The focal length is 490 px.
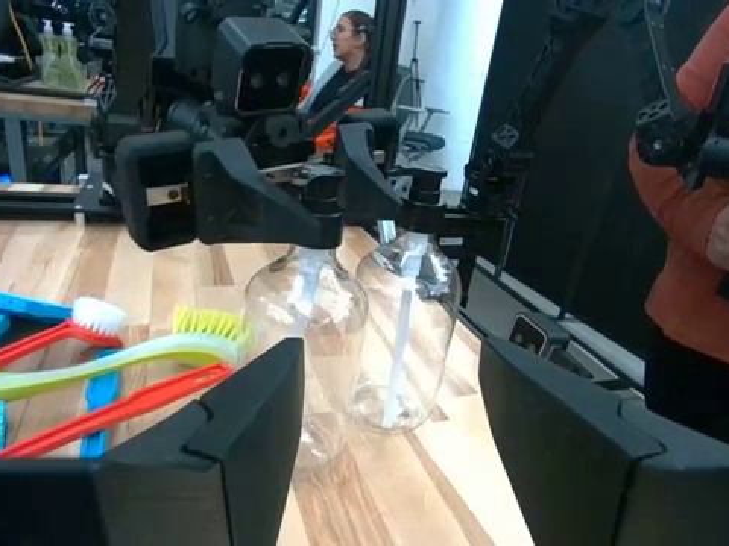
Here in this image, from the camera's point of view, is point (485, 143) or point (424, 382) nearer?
point (424, 382)

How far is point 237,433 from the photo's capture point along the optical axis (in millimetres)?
64

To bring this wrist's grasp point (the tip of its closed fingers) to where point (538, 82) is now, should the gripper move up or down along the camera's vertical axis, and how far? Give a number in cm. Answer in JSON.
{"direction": "up", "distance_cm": 35.3}

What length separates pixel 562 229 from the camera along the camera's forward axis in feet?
8.731

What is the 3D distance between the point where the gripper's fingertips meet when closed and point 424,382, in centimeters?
25.1

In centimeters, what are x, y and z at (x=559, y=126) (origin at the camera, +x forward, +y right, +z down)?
(262.1, 102.6, -77.2)

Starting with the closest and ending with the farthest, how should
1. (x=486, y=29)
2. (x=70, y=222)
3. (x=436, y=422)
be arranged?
(x=436, y=422)
(x=70, y=222)
(x=486, y=29)

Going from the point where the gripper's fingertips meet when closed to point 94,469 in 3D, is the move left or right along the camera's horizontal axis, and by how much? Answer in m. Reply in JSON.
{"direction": "left", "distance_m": 0.026}

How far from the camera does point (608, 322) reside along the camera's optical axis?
2436mm

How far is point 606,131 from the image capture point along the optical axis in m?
2.374

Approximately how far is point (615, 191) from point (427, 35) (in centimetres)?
300.2

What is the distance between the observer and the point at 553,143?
2662 millimetres

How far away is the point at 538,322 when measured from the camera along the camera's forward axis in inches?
17.76

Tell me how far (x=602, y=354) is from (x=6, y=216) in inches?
95.29

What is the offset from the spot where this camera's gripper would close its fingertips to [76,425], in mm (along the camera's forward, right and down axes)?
(185, -184, 74)

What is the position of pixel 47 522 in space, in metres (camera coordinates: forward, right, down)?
(0.036, -0.024, 0.019)

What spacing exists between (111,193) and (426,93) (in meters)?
4.473

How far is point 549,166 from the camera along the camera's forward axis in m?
2.707

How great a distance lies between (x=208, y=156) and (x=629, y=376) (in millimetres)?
2438

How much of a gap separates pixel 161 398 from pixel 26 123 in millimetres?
1983

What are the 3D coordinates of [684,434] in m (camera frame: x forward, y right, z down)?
(0.065, 0.042, 0.021)

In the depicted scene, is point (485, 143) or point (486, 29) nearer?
point (485, 143)

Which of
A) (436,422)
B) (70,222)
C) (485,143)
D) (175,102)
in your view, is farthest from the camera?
(485,143)

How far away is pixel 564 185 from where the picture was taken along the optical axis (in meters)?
2.624

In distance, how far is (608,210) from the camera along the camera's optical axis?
7.875ft

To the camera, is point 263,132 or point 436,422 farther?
point 436,422

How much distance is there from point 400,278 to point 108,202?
1.800 feet
